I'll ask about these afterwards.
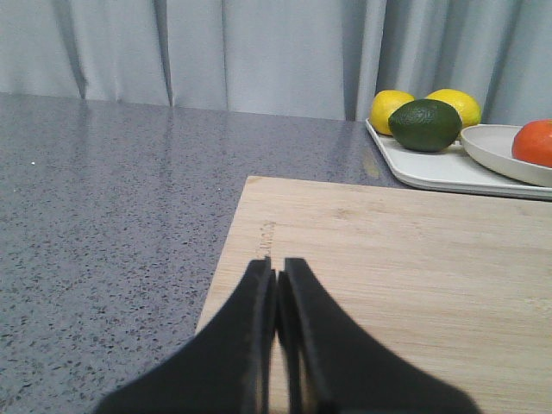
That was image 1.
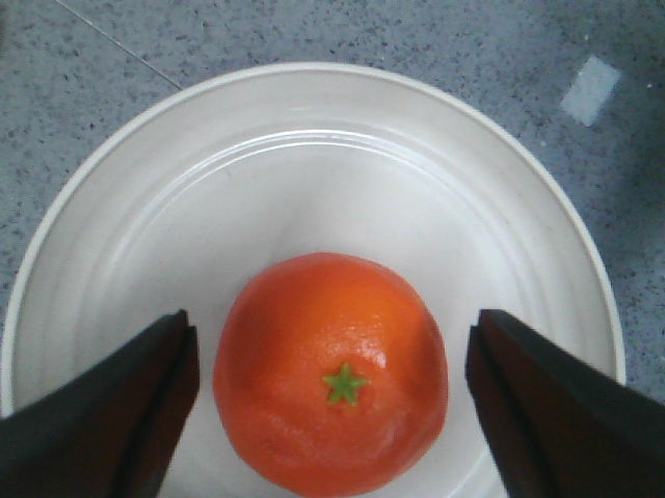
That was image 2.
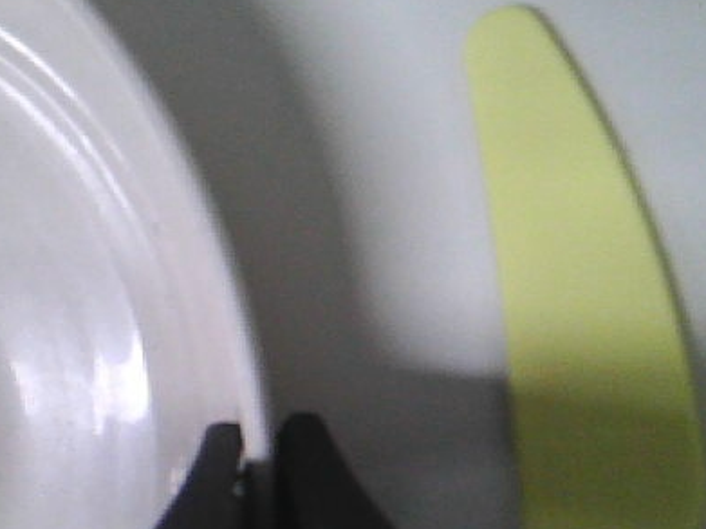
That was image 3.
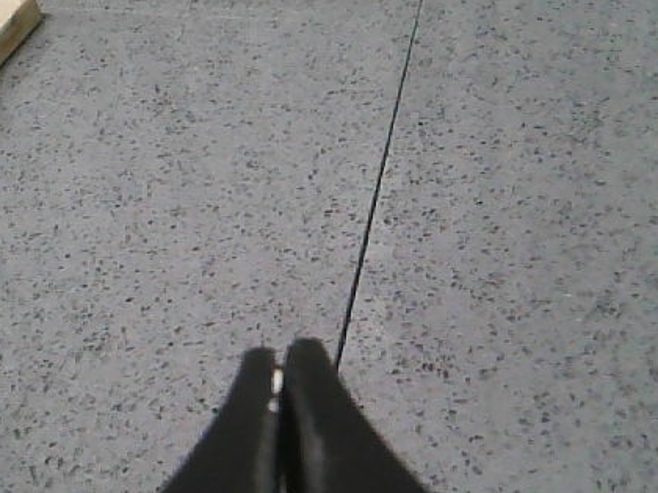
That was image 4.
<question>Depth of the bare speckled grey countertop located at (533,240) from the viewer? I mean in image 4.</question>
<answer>29.1 cm.</answer>
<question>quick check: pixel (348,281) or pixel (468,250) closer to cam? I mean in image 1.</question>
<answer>Pixel (348,281).</answer>
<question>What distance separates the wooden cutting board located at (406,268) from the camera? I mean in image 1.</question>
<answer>26.1 cm.</answer>
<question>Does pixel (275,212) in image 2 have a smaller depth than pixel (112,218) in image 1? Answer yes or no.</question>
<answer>Yes.</answer>
